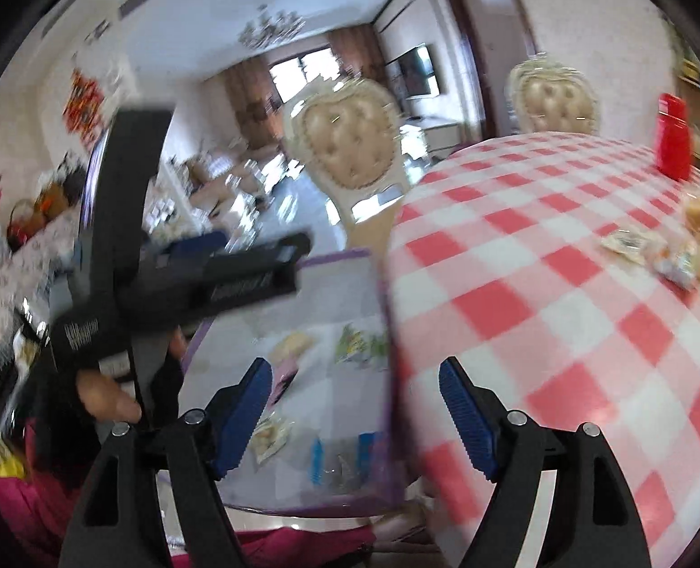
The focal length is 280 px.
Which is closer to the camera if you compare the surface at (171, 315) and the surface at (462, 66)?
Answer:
The surface at (171, 315) is closest.
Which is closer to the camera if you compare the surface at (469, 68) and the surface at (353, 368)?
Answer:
The surface at (353, 368) is closest.
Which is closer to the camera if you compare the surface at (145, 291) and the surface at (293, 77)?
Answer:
The surface at (145, 291) is closest.
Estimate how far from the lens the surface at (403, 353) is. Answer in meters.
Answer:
Its depth is about 0.217 meters.
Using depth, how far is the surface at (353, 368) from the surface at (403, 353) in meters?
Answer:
About 0.163 meters apart.
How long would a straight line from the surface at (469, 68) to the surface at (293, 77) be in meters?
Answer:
About 3.499 meters apart.
